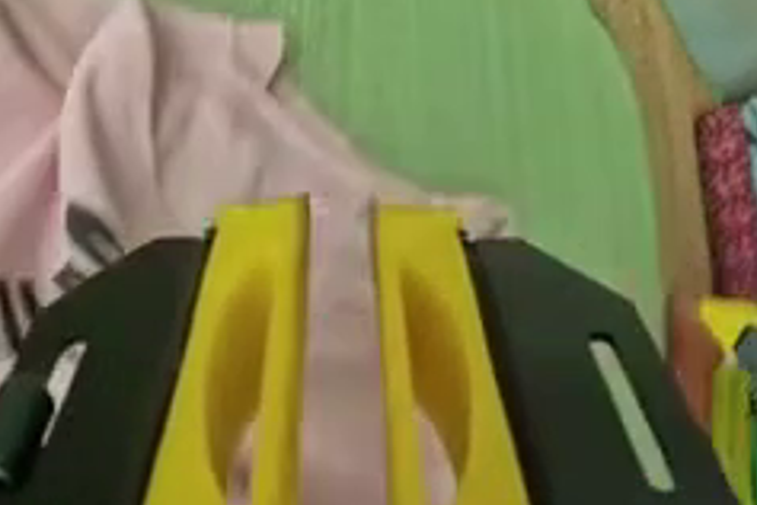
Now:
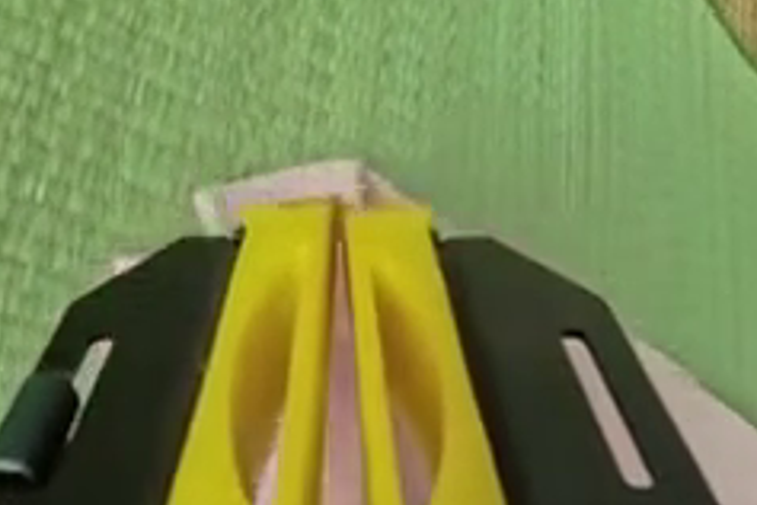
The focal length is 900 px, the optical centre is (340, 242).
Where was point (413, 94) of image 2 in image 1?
out of view
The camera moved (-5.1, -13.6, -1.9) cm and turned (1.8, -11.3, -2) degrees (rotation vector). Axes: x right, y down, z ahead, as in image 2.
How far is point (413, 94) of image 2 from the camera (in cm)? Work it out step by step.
In image 1: out of view, so can't triangulate
Depth ≈ 46.5 cm
